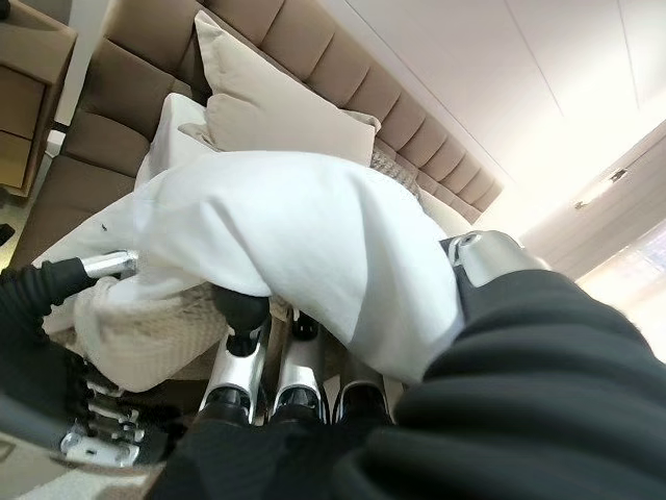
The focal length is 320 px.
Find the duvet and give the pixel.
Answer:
(303, 240)

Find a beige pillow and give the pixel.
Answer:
(282, 116)

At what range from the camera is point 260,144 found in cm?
86.1

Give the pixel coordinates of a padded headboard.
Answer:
(313, 63)

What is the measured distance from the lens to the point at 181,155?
0.712 meters

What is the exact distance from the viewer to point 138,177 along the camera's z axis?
0.804m
